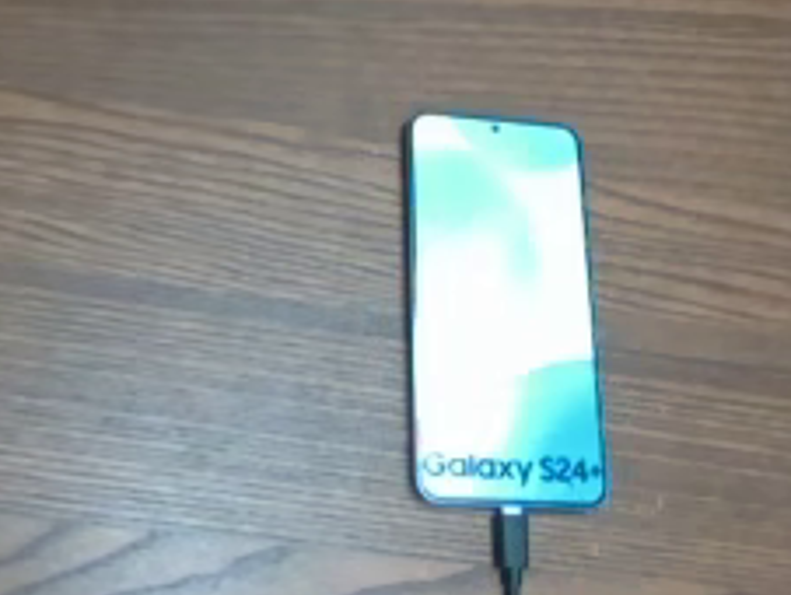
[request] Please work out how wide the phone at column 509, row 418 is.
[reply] approx. 0.075 m
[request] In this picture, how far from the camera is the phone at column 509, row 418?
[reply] approx. 0.436 m
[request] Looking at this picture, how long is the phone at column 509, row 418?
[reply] approx. 0.157 m
